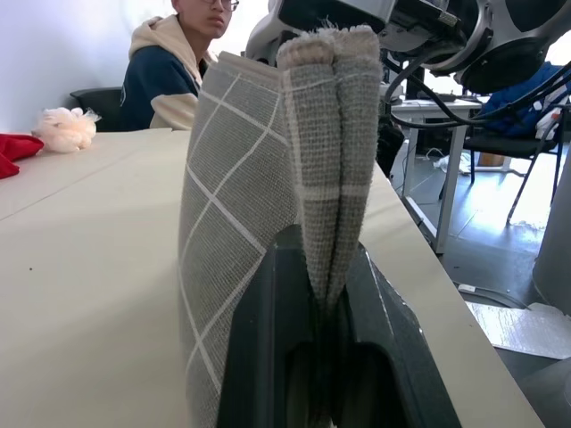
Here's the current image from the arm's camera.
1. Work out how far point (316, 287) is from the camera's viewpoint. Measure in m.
~0.065 metres
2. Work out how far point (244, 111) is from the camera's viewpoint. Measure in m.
~0.140 metres
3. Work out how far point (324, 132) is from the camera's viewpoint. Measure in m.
~0.063 metres
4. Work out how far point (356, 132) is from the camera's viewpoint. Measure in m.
~0.063 metres
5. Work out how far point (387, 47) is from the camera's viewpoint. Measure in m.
~0.265 metres
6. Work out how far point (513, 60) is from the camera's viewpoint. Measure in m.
~0.286 metres
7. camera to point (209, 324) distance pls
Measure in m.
~0.113 metres
